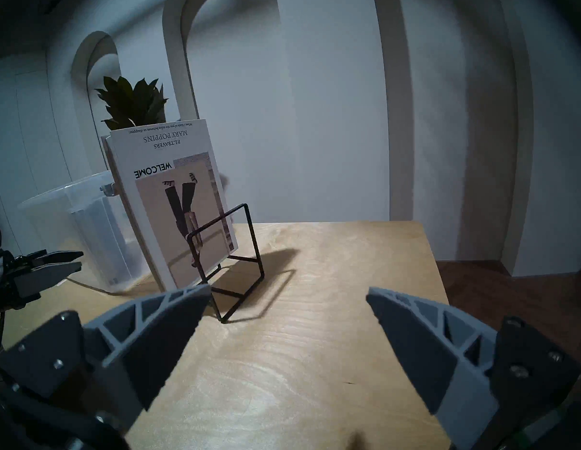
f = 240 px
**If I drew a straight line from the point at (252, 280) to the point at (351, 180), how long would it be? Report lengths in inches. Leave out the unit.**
42.7

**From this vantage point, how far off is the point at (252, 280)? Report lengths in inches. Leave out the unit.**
16.4

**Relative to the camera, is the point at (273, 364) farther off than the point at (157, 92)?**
no

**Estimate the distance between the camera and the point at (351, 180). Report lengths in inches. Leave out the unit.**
53.2

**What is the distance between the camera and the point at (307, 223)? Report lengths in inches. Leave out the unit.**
23.8

